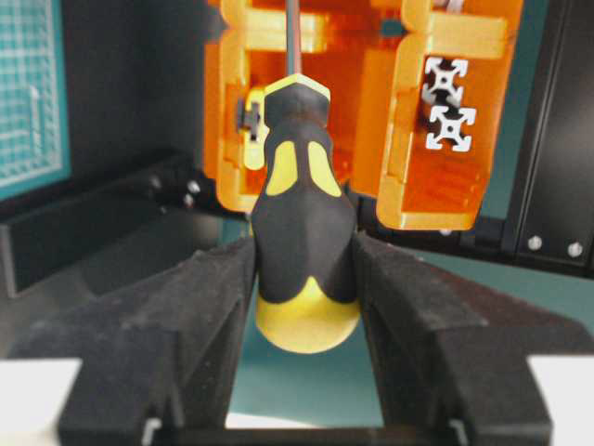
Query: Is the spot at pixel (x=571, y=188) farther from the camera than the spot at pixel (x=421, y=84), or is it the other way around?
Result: The spot at pixel (x=571, y=188)
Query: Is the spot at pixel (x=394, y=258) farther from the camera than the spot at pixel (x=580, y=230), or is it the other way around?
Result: The spot at pixel (x=580, y=230)
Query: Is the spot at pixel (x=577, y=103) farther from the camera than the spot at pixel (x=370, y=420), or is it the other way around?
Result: The spot at pixel (x=370, y=420)
